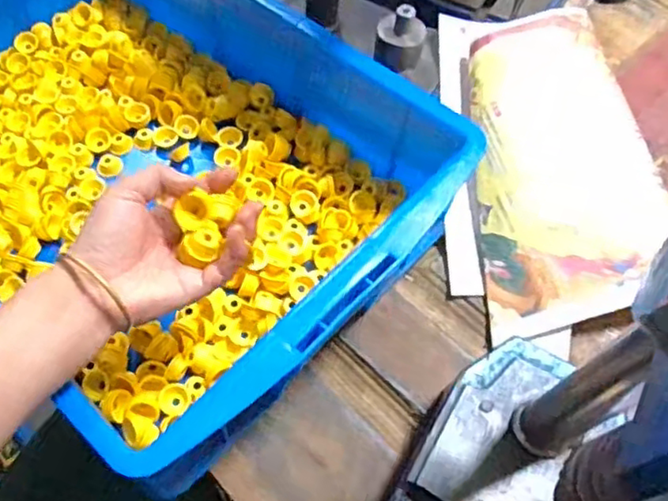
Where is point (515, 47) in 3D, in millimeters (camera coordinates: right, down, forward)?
(156, -180, 596)

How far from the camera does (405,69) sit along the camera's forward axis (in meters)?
0.60

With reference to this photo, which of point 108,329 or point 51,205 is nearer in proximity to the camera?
point 108,329

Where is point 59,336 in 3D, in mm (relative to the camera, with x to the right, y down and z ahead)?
(-156, 49, 331)

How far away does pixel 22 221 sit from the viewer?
52.1 cm

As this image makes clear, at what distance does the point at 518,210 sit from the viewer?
21.29 inches

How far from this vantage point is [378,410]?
497mm

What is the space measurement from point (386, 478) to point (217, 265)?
209 mm

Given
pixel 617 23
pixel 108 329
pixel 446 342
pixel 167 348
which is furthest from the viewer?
pixel 617 23

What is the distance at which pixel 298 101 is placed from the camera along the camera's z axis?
1.916 ft

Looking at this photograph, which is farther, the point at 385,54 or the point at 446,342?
the point at 385,54

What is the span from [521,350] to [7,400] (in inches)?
13.98

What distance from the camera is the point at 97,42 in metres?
0.63

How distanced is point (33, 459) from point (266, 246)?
10.61 inches

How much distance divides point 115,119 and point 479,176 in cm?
34.2

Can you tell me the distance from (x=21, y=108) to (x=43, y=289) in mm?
334

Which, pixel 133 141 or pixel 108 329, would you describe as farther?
pixel 133 141

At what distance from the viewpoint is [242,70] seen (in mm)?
612

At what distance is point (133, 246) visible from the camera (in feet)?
1.20

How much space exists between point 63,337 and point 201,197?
0.13m

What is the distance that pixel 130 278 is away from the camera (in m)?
0.36

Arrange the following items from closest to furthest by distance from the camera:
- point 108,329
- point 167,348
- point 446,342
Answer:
point 108,329
point 167,348
point 446,342

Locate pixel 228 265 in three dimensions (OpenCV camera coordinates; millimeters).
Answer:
(-69, 10, 393)
